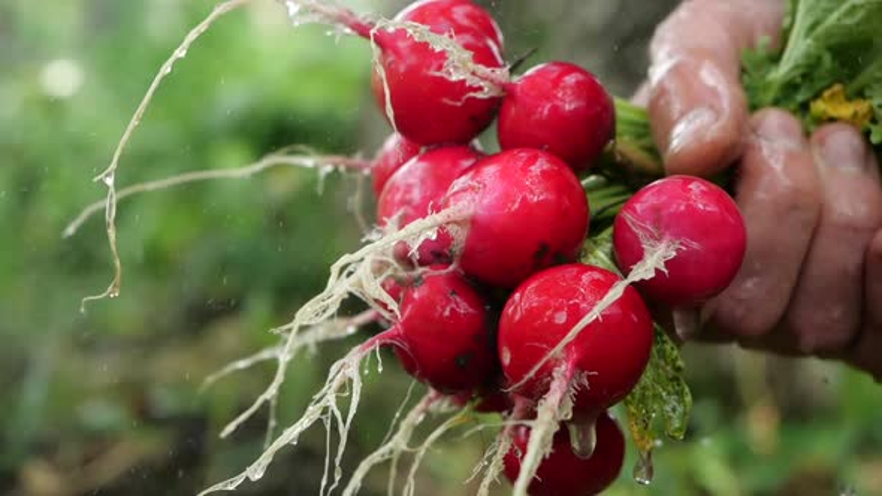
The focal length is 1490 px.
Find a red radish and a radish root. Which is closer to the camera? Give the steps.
Red radish: pixel (589, 348), depth ≈ 29.7 cm
Radish root: pixel (220, 174), depth ≈ 36.9 cm
Compare the depths: 29.7 < 36.9
Answer: red radish
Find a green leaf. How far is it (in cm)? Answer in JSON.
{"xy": [660, 375], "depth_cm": 33.2}
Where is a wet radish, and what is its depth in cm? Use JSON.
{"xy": [519, 215], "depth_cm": 30.9}
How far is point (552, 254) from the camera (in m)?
0.31
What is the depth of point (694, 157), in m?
0.35
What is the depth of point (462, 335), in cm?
31.6
